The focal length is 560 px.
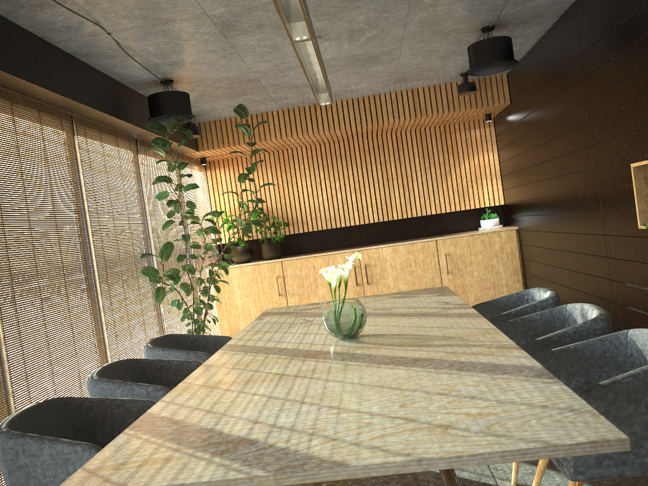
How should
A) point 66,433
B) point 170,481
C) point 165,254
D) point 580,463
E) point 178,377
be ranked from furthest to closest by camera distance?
point 165,254 > point 178,377 > point 66,433 > point 580,463 > point 170,481

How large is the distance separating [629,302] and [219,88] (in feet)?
16.3

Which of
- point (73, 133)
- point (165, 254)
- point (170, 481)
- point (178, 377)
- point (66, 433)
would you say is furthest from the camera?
point (165, 254)

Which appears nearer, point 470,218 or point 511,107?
point 511,107

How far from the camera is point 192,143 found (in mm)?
8239

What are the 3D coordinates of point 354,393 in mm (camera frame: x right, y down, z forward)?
(134, 657, 2445)

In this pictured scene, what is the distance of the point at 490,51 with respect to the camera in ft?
18.5

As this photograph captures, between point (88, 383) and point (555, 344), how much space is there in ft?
9.37

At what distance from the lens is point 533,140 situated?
23.8 feet

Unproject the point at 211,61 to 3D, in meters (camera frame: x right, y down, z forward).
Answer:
(-1.14, -1.84, 5.68)

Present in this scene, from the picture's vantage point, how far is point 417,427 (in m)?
1.96

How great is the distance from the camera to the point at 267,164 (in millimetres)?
9523

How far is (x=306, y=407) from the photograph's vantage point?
7.72 ft

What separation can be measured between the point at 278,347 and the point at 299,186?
6.04 metres

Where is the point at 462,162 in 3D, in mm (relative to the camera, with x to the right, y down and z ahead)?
(2281, -1331, 9256)

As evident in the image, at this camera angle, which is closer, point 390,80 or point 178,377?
point 178,377

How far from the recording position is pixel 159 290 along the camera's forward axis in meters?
6.53

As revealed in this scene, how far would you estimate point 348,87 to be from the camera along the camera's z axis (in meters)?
7.54

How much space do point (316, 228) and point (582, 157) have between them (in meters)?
4.72

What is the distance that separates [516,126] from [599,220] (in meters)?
2.80

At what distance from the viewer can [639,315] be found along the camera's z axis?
195 inches

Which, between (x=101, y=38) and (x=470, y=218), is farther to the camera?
(x=470, y=218)

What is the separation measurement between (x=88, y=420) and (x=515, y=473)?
2499mm
